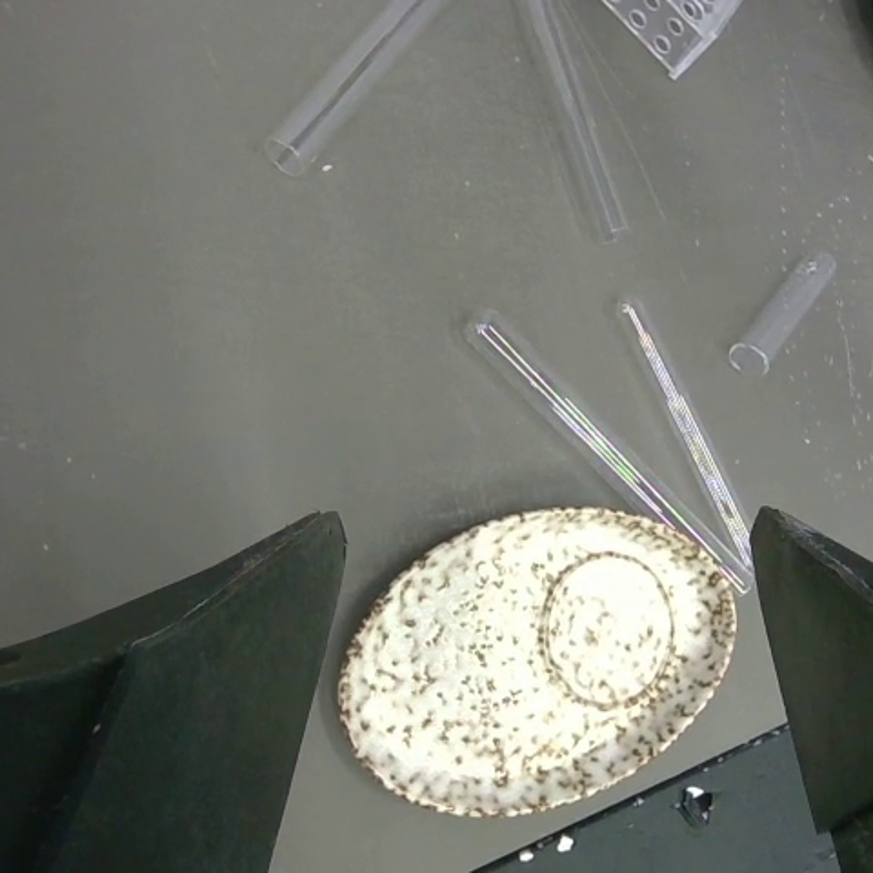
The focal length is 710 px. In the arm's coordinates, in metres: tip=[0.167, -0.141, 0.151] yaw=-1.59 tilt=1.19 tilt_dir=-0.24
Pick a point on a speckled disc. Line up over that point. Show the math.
Speckled disc: pixel (541, 655)
Where the gripper would land: (375, 573)
Offset right in the picture ≈ 0.070 m
Offset up in the picture ≈ -0.032 m
Picture right, in the arm's axes = (cos(yaw), sin(yaw)) = (cos(-1.59), sin(-1.59)) = (-0.019, -1.000)
Picture up, in the arm's axes = (-sin(yaw), cos(yaw)) = (1.000, -0.019)
Move = offset right · picture right + offset up · picture up = 0.070 · (-0.019, -1.000) + (-0.032) · (1.000, -0.019) = (-0.033, -0.069) m
Goal = tip + move = (0.167, -0.141) + (-0.033, -0.069) = (0.134, -0.210) m
Length of the move = √((-0.033)² + (-0.069)²) = 0.076 m
Lined up already (within 0.02 m)? 0.076 ≥ 0.02, so no
